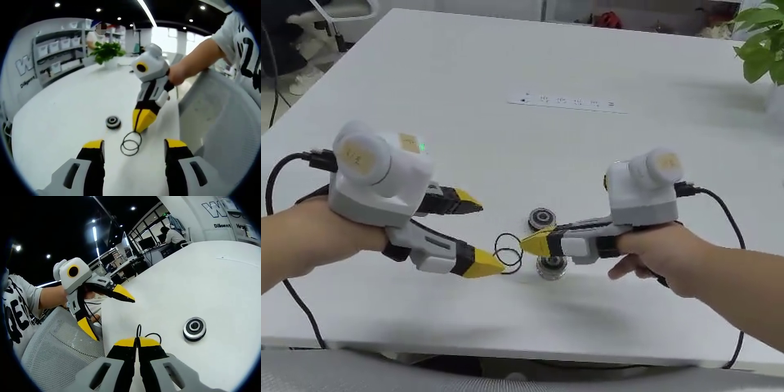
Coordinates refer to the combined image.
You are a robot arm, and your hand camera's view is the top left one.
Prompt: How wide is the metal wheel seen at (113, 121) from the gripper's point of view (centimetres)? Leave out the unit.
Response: 4.1

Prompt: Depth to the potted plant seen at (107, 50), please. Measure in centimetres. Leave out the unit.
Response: 68.3

